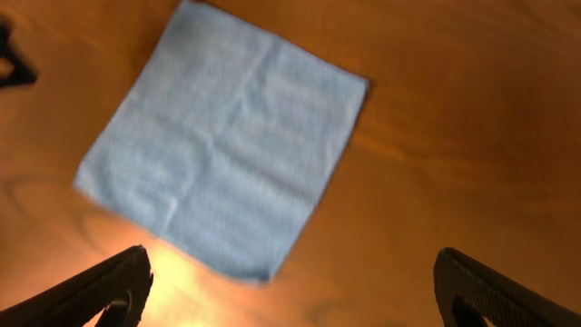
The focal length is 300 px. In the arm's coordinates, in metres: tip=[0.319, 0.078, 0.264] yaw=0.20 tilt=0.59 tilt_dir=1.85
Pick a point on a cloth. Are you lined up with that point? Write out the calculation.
Cloth: at (209, 163)
Where the gripper would land: (300, 225)
Offset right in the picture ≈ -0.118 m
Offset up in the picture ≈ 0.077 m
Picture right, in the arm's axes = (cos(yaw), sin(yaw)) = (cos(0.20), sin(0.20)) = (0.980, 0.199)
Picture up, in the arm's axes = (-sin(yaw), cos(yaw)) = (-0.199, 0.980)
Move = offset right * picture right + offset up * picture up = -0.118 * (0.980, 0.199) + 0.077 * (-0.199, 0.980) = (-0.131, 0.052) m
New position = tip + move = (0.319, 0.078) + (-0.131, 0.052) = (0.188, 0.130) m
Length of the move = sqrt((-0.131)^2 + 0.052^2) = 0.141 m
Lined up (within 0.02 m)? 0.141 >= 0.02, so no
